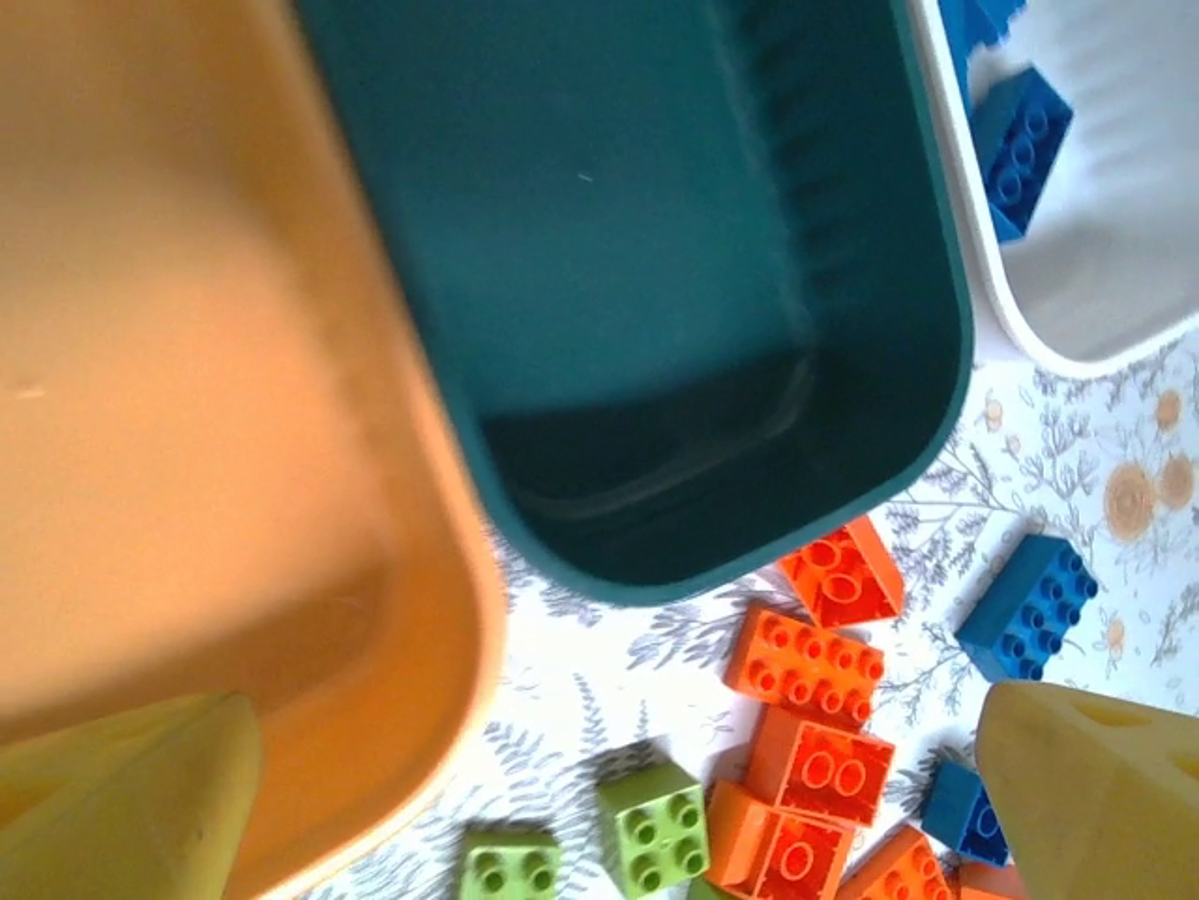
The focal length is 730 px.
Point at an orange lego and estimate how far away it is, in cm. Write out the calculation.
Location: (847, 580)
Endpoints: (804, 605), (890, 559)
Span in pixels = sqrt((890 - 804)^2 + (605 - 559)^2) = 98 px
Real span: about 3.6 cm
Distance from the camera = focal length * real span / span in pixels = 730 * 3.6 / 98 = 26.8 cm
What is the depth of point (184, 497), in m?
0.195
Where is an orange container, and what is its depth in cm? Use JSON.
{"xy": [238, 501], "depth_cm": 20.0}
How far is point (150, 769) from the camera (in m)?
0.073
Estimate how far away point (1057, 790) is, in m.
0.079
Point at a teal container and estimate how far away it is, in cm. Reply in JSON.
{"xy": [664, 214], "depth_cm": 25.1}
